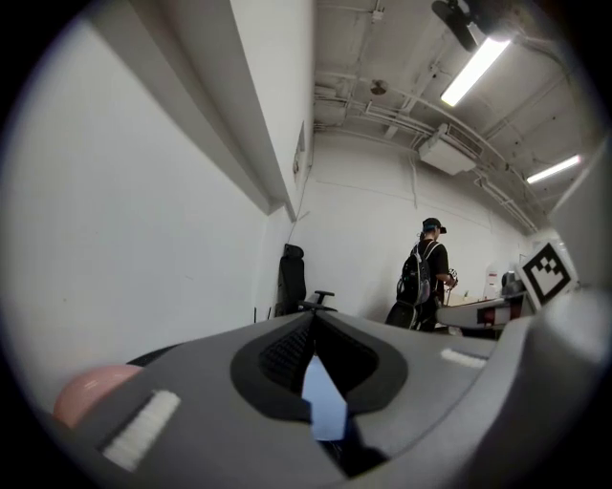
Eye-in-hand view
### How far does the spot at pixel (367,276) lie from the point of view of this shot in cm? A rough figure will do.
About 179 centimeters.

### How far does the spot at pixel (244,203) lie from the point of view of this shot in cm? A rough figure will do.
About 71 centimeters.

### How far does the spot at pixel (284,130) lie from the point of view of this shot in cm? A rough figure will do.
About 61 centimeters.

